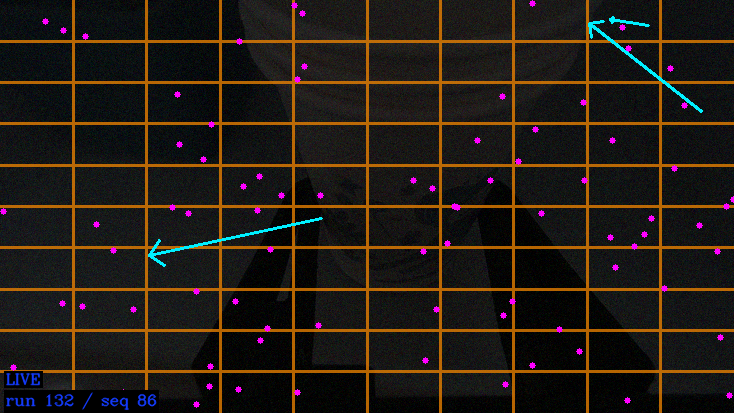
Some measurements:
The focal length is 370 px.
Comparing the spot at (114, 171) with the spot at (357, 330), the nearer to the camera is the spot at (357, 330).
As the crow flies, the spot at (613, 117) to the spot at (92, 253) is 10.7 inches.
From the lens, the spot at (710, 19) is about 6.2 inches away.
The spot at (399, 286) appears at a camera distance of 5.7 inches.
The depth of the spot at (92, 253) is 6.5 inches.
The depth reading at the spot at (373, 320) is 5.7 inches.
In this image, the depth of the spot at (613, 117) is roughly 8.0 inches.
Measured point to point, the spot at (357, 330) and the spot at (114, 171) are 5.9 inches apart.
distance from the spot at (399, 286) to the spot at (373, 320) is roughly 0.7 inches
